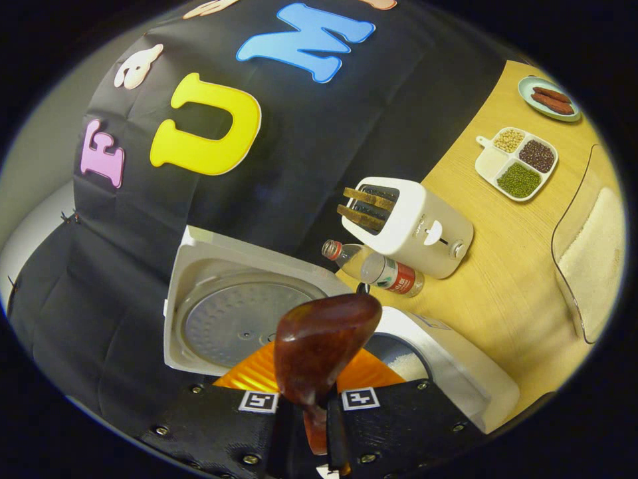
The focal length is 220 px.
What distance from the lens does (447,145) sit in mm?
475

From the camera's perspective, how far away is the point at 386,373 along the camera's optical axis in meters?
0.082

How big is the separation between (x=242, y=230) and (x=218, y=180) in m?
0.179

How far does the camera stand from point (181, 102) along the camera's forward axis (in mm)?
362

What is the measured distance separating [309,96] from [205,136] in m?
0.286

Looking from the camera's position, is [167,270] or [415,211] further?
[167,270]

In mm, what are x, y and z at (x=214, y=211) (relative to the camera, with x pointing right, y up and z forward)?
(-297, 92, 560)

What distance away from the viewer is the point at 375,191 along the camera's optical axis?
34.4 cm

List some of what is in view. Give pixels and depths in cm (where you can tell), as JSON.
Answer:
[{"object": "dark brown wooden spoon", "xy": [318, 349], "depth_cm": 5.8}, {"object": "open white rice cooker", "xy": [444, 372]}]

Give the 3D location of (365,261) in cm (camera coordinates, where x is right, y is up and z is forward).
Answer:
(7.0, -3.8, 31.7)

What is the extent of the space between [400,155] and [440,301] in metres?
0.415

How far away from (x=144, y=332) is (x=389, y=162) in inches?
43.70

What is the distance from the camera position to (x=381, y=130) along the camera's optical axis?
0.464m

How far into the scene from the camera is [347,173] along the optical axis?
0.527m

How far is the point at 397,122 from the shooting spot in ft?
1.471

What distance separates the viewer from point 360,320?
6.0 cm

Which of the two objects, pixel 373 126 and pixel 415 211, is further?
pixel 373 126

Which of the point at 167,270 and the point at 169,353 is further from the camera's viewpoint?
the point at 167,270
